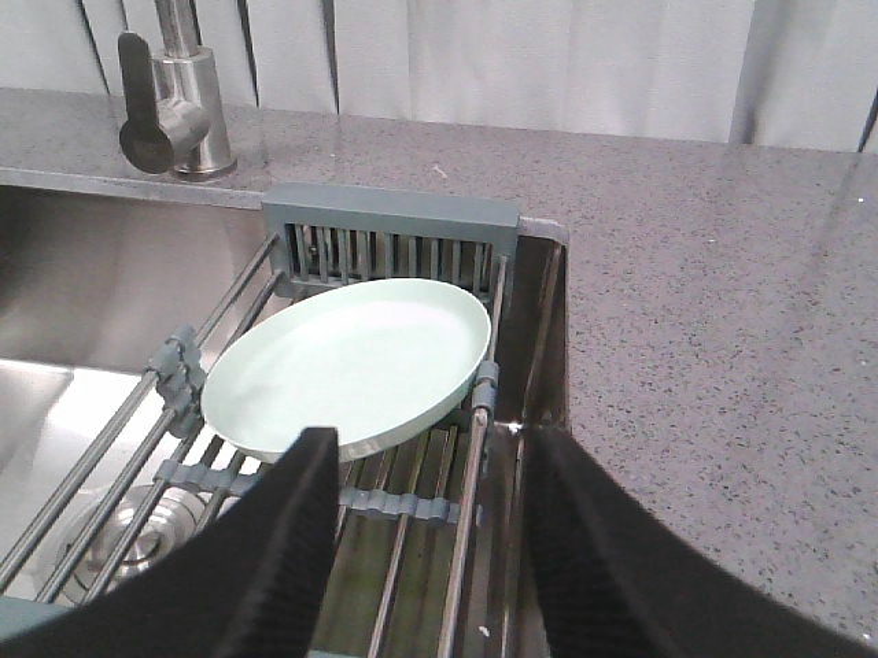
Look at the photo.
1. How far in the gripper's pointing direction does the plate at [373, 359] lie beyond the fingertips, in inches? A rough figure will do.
roughly 12in
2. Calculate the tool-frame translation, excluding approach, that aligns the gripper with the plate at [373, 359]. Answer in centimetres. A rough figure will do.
left 4cm and down 13cm
